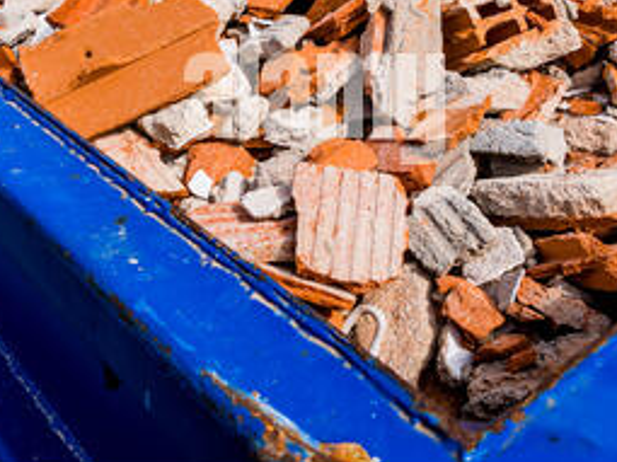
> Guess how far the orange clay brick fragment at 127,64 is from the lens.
105.0 cm
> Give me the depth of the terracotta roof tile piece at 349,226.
92.0 cm
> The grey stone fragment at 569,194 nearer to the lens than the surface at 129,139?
yep
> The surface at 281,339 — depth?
53.5 cm
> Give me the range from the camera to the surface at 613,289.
87.1 cm
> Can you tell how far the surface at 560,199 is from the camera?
93.5 cm
